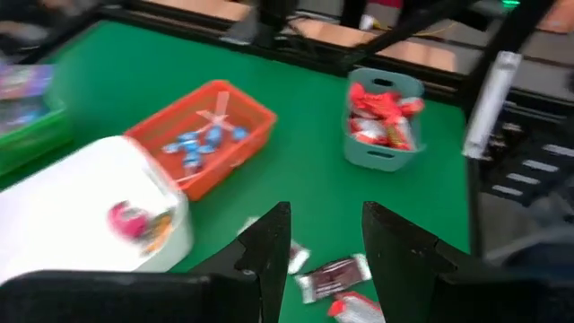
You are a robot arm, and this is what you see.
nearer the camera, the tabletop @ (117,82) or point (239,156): point (239,156)
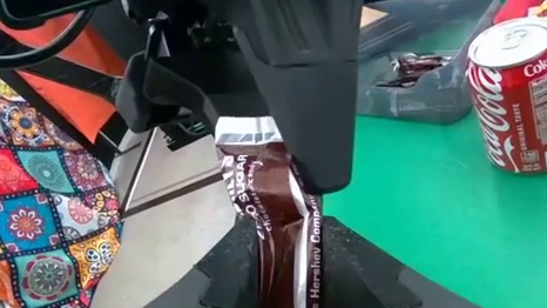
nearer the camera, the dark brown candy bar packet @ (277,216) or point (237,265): point (237,265)
